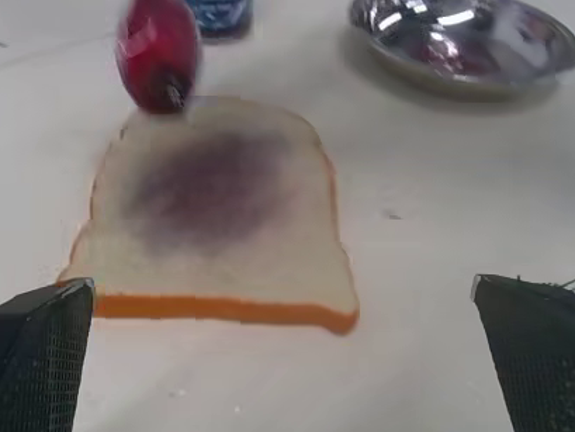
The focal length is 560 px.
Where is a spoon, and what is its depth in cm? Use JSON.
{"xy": [158, 51], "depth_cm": 16.0}
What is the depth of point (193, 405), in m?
0.176
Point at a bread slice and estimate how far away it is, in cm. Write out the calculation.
Location: (214, 221)
Endpoints: (91, 202), (336, 219)
Span in the image = sqrt((336 - 91)**2 + (219 - 202)**2) = 246 px
True span ~ 9.9 cm
Distance = focal length * true span / span in the image = 560 * 9.9 / 246 = 22.5 cm
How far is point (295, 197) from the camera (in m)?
0.234
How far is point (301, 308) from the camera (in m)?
0.196
